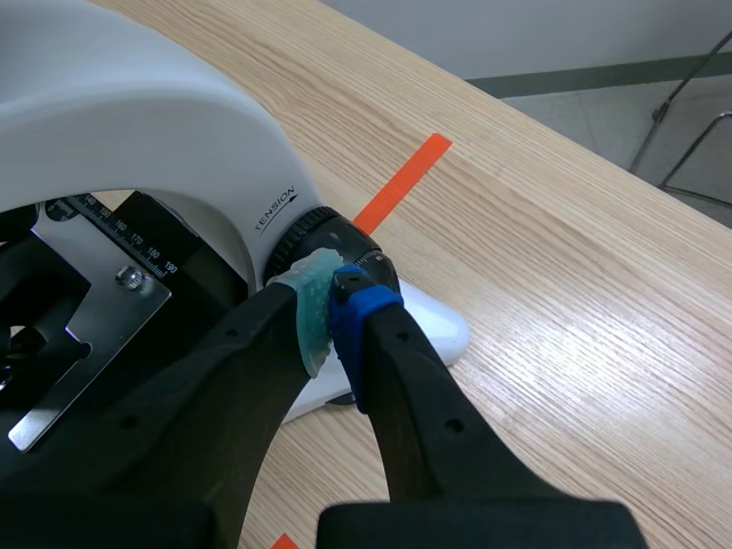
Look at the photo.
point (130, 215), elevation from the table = 0.190 m
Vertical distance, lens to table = 0.348 m
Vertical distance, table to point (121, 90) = 0.261 m
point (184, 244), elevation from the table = 0.188 m
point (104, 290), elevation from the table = 0.192 m
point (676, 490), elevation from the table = 0.000 m
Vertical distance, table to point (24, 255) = 0.191 m
